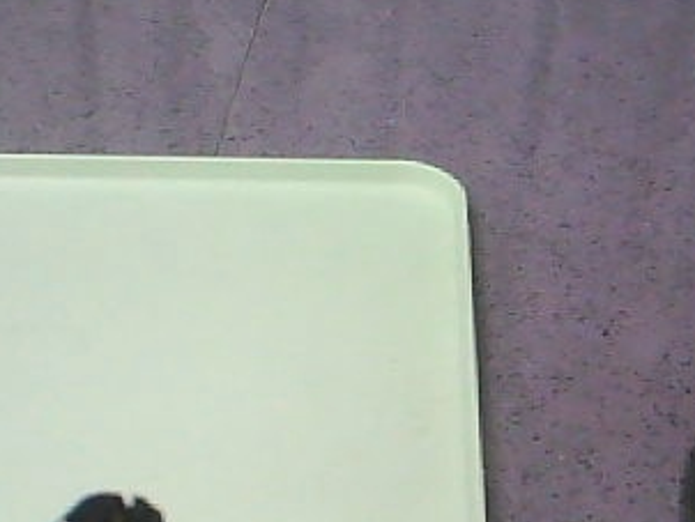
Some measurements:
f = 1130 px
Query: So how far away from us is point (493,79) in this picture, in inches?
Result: 26 inches
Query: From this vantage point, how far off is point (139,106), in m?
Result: 0.63 metres
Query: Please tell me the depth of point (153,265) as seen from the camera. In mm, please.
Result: 508 millimetres
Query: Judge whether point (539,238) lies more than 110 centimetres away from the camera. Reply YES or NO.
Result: NO
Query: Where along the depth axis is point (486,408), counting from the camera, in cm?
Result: 43 centimetres
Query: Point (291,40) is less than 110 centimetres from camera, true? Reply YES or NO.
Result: YES
